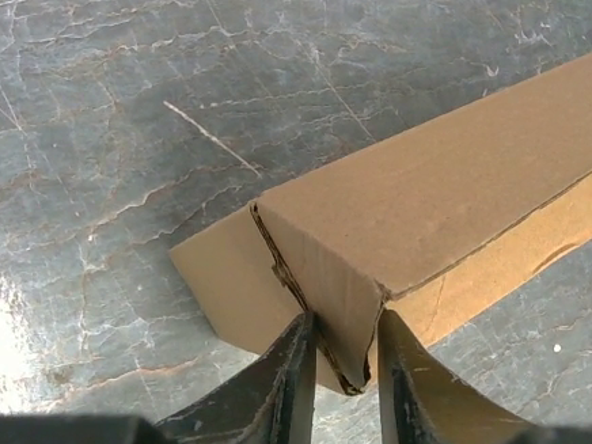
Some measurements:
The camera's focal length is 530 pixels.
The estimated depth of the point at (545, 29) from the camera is 42.3cm.
